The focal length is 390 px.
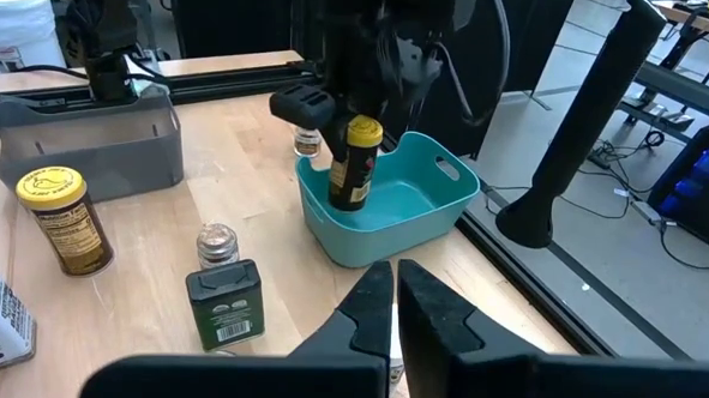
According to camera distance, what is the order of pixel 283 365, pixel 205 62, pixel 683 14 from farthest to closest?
1. pixel 683 14
2. pixel 205 62
3. pixel 283 365

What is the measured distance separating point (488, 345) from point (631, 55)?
1495 mm

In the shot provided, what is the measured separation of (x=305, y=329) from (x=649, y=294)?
71.64 inches

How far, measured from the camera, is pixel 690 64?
253.2cm

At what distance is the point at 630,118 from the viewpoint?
291.7 cm

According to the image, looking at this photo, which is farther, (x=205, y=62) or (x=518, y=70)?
(x=518, y=70)

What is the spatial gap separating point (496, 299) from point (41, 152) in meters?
0.613

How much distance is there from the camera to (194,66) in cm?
77.5

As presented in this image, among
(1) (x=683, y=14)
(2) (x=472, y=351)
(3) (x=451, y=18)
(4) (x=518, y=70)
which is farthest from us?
(4) (x=518, y=70)

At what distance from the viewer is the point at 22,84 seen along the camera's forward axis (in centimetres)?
64.6

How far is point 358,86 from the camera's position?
36.8 centimetres

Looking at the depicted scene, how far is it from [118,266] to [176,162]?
5.96 inches

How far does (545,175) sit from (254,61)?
1.272 metres

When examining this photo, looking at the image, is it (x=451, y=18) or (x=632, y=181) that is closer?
(x=451, y=18)

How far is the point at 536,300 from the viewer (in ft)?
1.419

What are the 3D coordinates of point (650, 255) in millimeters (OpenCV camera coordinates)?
(1398, 269, 1805)

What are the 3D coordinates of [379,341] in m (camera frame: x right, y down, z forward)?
(0.004, 0.023, 0.061)

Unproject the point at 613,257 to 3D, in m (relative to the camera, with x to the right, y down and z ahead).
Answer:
(1.195, 0.269, 1.767)

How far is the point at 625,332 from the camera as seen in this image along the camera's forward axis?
1.457 metres

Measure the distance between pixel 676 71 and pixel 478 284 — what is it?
8.381 feet

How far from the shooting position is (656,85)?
2.190 meters

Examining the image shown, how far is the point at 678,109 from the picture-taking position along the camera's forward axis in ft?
8.134
